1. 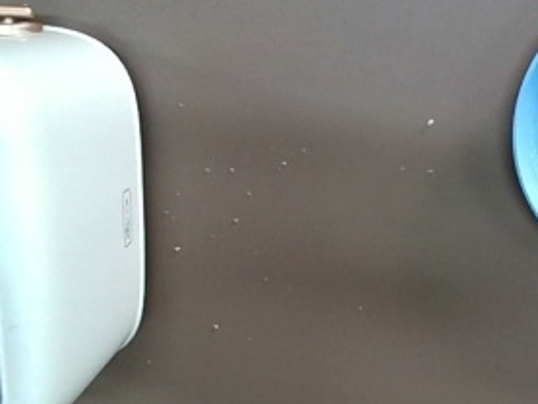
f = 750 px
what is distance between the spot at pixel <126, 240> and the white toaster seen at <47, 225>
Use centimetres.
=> 11.1 cm
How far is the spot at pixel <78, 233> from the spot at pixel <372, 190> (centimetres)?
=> 19.5 cm
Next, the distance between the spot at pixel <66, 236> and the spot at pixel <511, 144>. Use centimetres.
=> 28.4 cm
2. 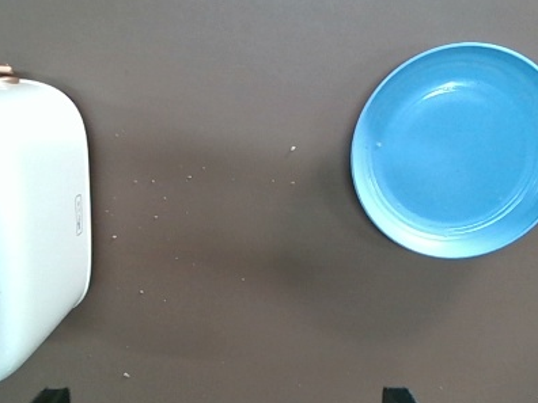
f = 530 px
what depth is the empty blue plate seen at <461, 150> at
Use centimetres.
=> 49.5 cm
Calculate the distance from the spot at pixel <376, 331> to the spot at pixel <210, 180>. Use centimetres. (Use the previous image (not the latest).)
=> 16.0 cm
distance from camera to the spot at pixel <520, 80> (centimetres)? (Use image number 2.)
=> 46.7 cm
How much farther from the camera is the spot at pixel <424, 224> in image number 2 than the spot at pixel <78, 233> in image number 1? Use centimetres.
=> 8.1 cm
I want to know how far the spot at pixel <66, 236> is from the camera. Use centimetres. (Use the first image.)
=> 41.5 cm
